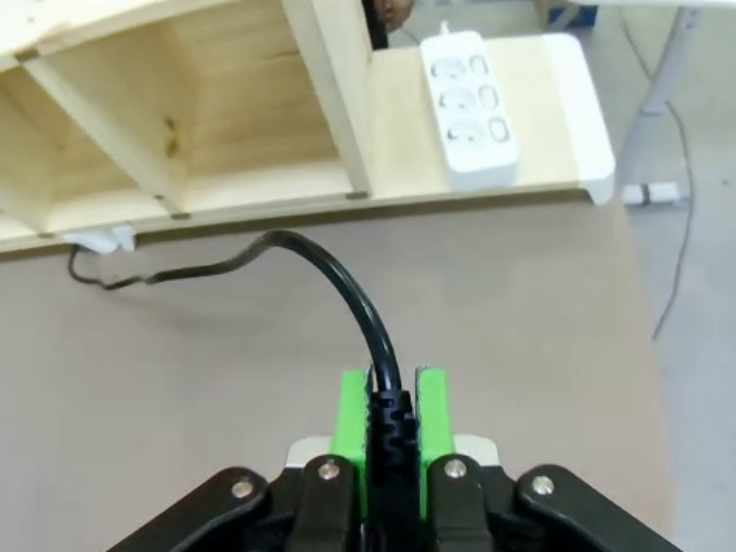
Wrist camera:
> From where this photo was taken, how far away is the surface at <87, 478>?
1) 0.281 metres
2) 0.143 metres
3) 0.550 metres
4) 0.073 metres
3) 0.550 metres
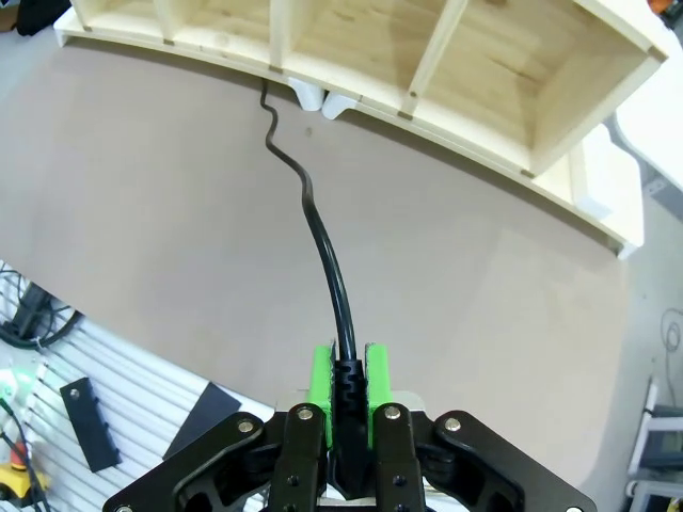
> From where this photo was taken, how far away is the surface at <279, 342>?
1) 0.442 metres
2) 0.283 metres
1) 0.442 metres
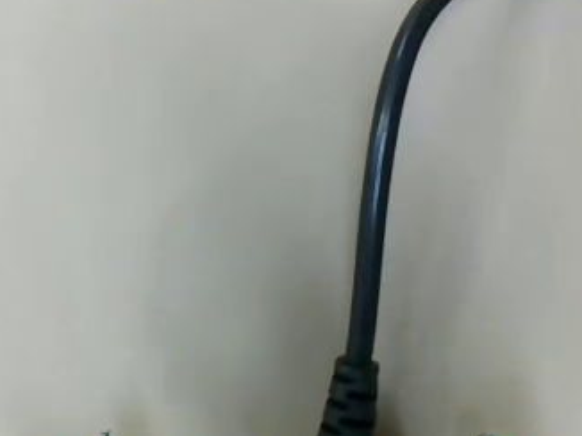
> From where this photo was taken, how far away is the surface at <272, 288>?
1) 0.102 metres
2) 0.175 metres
2) 0.175 metres
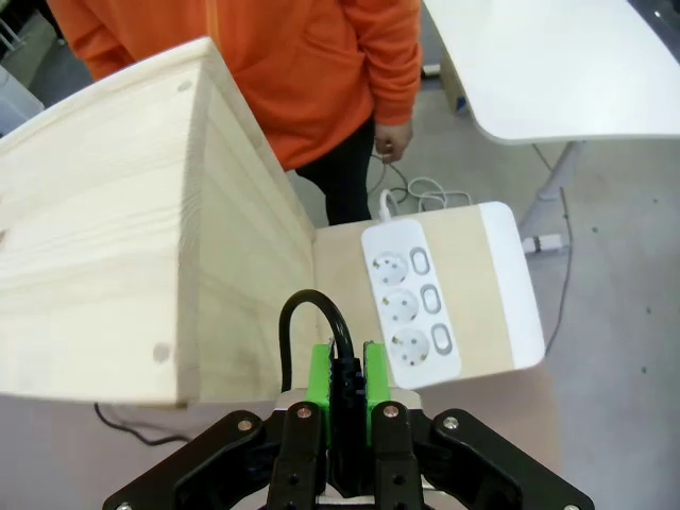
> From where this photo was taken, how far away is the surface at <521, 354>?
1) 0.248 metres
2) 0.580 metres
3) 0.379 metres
3) 0.379 metres
